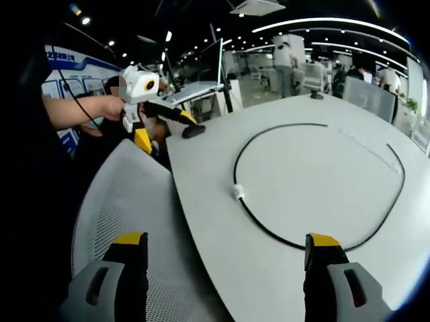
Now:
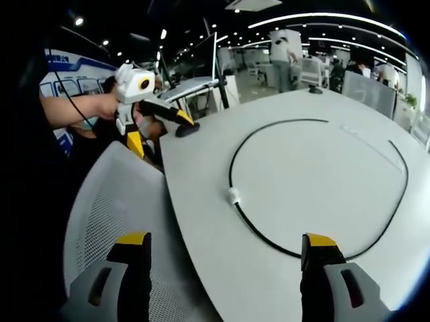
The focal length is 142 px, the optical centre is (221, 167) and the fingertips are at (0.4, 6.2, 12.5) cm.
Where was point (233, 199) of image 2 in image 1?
[237, 195]
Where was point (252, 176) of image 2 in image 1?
[255, 175]
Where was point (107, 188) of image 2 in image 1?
[116, 186]
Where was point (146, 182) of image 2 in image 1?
[154, 181]
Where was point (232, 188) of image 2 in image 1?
[237, 185]
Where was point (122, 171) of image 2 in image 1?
[131, 169]
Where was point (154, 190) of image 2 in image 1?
[162, 189]
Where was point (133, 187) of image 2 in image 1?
[141, 185]
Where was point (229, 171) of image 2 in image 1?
[233, 170]
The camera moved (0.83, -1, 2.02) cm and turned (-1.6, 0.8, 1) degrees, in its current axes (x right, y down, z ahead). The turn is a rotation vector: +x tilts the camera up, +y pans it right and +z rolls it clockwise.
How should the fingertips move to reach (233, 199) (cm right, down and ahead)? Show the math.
In image 1: (237, 195)
Lens distortion: small
Corrected for the turn = (237, 195) rotated by (1.6, -0.8, -1) degrees = (235, 191)
Shift in y = 191 - 199 = -8 px, too small to triangulate
Depth ≈ 24.7 cm
Right of the camera ≈ 2.2 cm
Down from the camera ≈ 5.8 cm
From the fingertips = (right, down, depth) - fingertips = (2.2, 5.8, 24.7) - (0.4, 6.2, 12.5) = (1.8, -0.4, 12.2) cm
Would the fingertips close on that exact spot? no
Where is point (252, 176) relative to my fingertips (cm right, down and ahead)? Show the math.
In image 1: (255, 175)
Lens distortion: small
Corrected for the turn = (255, 175) rotated by (1.6, -0.8, -1) degrees = (253, 170)
Shift in y = 170 - 176 = -6 px, too small to triangulate
Depth ≈ 29.7 cm
Right of the camera ≈ 6.5 cm
Down from the camera ≈ 2.1 cm
From the fingertips = (right, down, depth) - fingertips = (6.5, 2.1, 29.7) - (0.4, 6.2, 12.5) = (6.1, -4.1, 17.2) cm
Would the fingertips close on that exact spot? no
